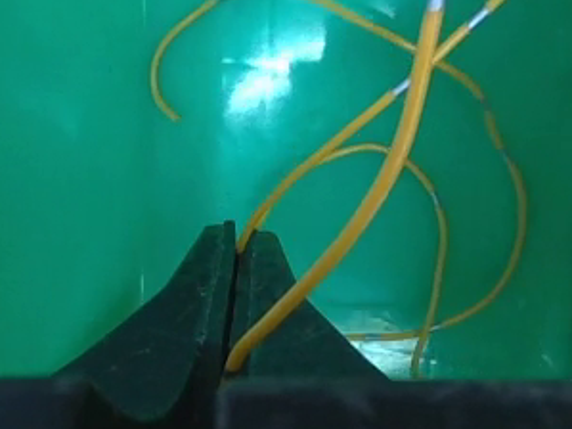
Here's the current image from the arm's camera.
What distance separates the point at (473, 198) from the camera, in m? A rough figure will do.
0.16m
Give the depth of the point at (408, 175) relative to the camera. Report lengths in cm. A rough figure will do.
16cm
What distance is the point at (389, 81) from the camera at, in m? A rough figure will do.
0.15m
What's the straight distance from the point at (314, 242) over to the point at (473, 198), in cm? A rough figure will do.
4cm
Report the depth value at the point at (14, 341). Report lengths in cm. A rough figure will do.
13cm
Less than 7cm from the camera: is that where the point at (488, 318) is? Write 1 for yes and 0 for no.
0
